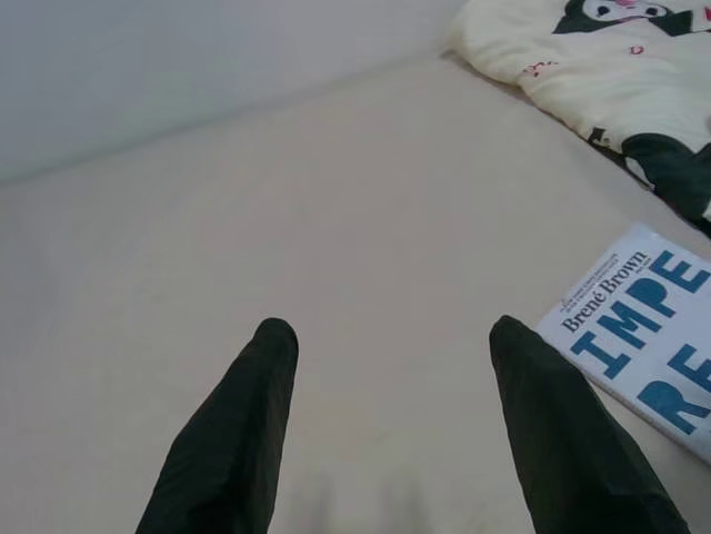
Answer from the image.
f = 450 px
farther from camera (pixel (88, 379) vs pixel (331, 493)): pixel (88, 379)
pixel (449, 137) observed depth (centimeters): 64
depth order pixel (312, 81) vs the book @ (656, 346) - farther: pixel (312, 81)
